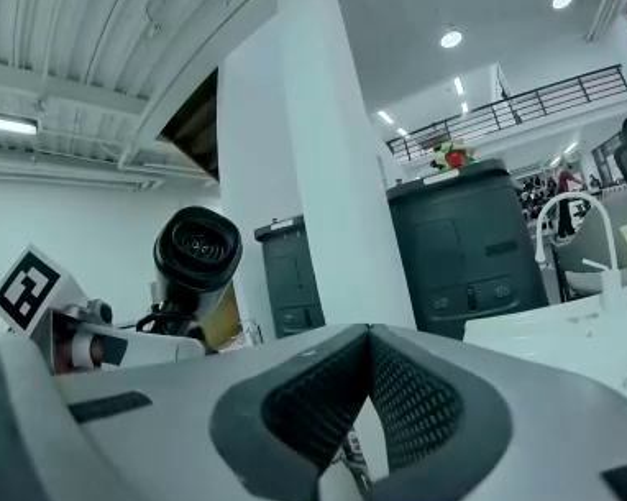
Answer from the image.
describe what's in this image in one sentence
A wrist-camera view past two gray gripper fingers with black textured pads, showing a black hair dryer-like object, a black-and-white square marker, large dark bins by a white column, and a white faucet in a big indoor space with a railed upper level.
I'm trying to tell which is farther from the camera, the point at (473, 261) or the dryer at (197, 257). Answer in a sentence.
The point at (473, 261) is deeper.
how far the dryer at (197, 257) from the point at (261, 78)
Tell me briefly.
roughly 171.8cm
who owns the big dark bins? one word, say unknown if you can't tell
Unknown
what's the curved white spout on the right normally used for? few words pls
Dispensing water
